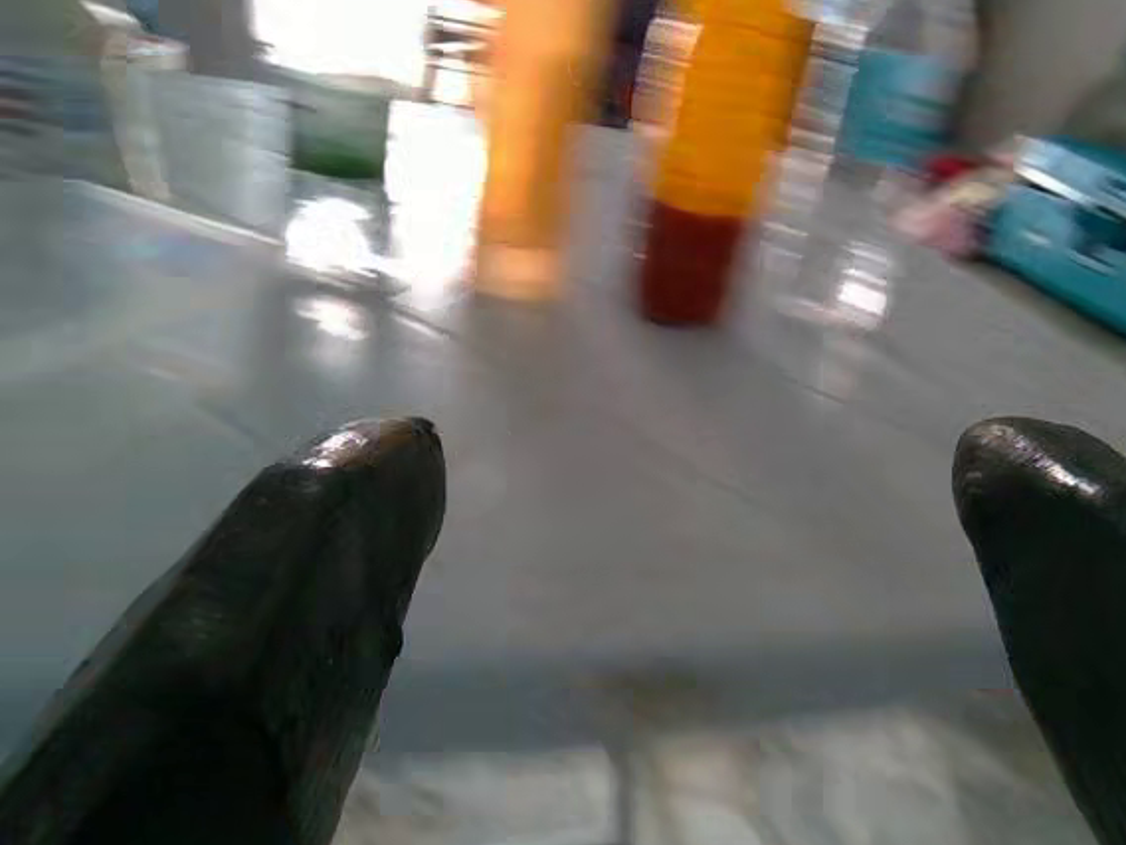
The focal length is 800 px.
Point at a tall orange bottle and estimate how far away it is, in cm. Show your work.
Location: (531, 117)
Edges: (483, 119), (579, 128)
Size in pixels = sqrt((579 - 483)^2 + (128 - 119)^2) = 96 px
True size: about 4.6 cm
Depth = focal length * true size / size in pixels = 800 * 4.6 / 96 = 38.3 cm
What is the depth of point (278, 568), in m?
0.063
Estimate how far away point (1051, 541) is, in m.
0.080
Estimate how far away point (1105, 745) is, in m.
0.071
